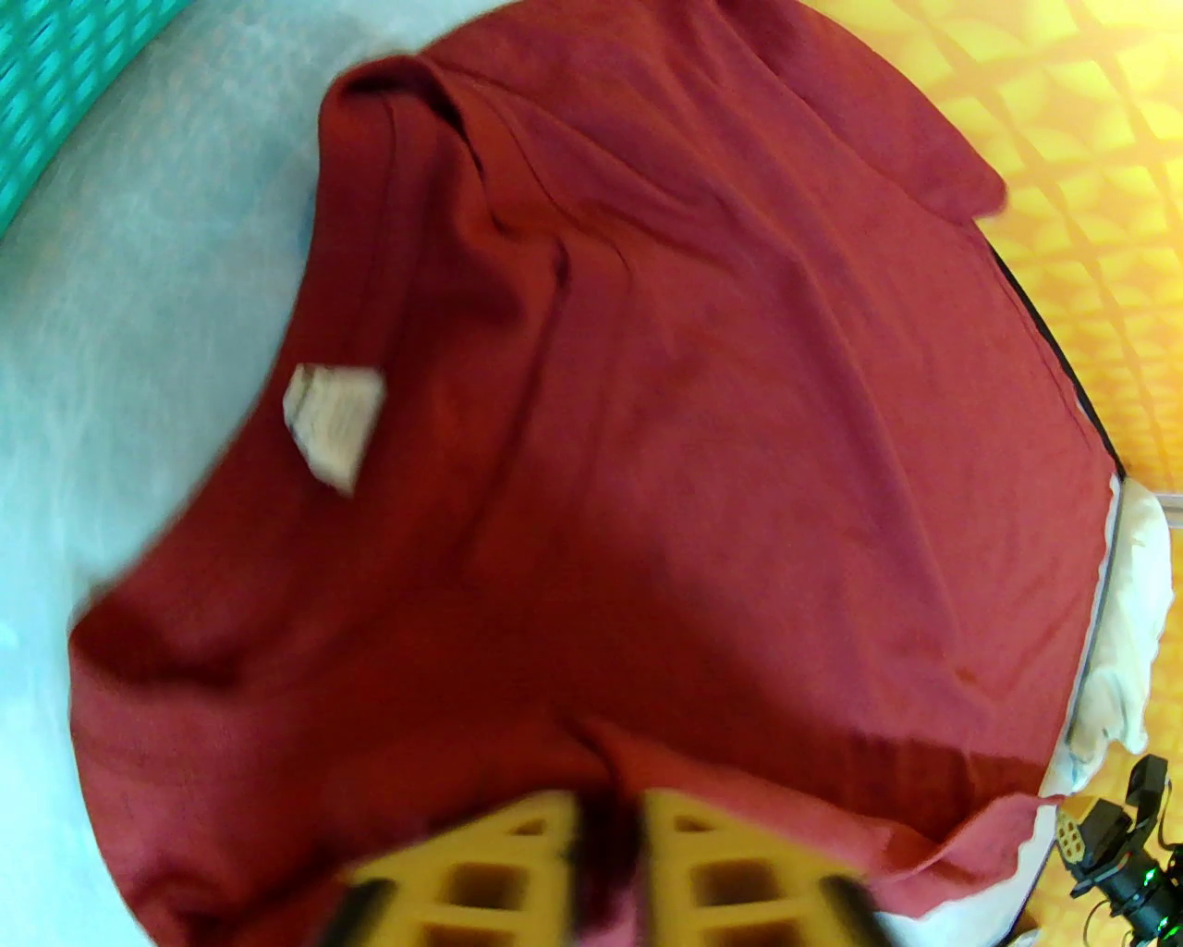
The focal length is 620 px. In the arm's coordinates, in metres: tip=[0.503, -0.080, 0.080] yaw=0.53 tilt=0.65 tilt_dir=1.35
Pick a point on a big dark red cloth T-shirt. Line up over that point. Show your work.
Big dark red cloth T-shirt: at (701, 443)
Where the gripper would land: (434, 670)
Error right in the image ≈ 0.083 m
Error up in the image ≈ 0.059 m
Image right, in the arm's axes = (cos(yaw), sin(yaw)) = (cos(0.53), sin(0.53)) = (0.863, 0.506)
Image up, in the arm's axes = (-sin(yaw), cos(yaw)) = (-0.506, 0.863)
Move = error right × image right + error up × image up = 0.083 × (0.863, 0.506) + 0.059 × (-0.506, 0.863) = (0.042, 0.093) m
New position = tip + move = (0.503, -0.080) + (0.042, 0.093) = (0.545, 0.013) m
Length of the move = √(0.042² + 0.093²) = 0.102 m
Lined up already (within 0.02 m)? 0.102 ≥ 0.02, so no
